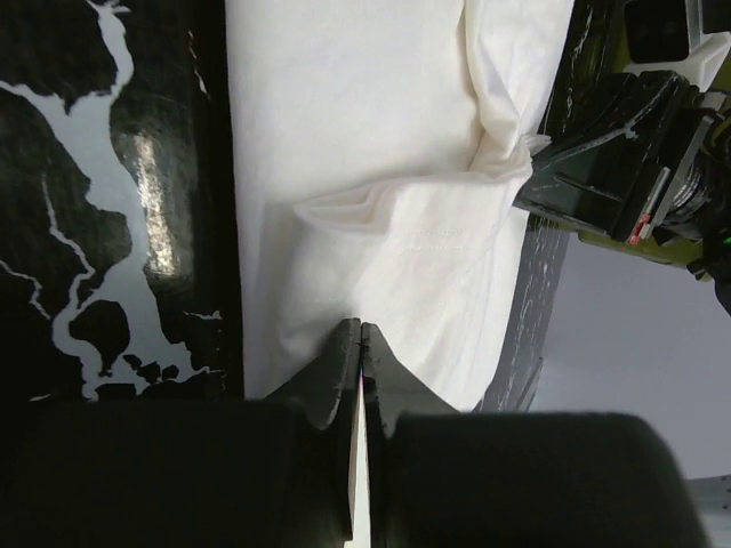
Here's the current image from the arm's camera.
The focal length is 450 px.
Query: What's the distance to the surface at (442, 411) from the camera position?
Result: About 8.0 cm.
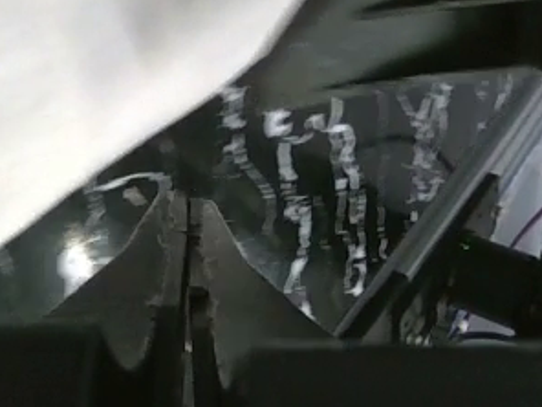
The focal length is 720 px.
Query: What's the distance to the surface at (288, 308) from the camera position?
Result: About 9.3 cm.
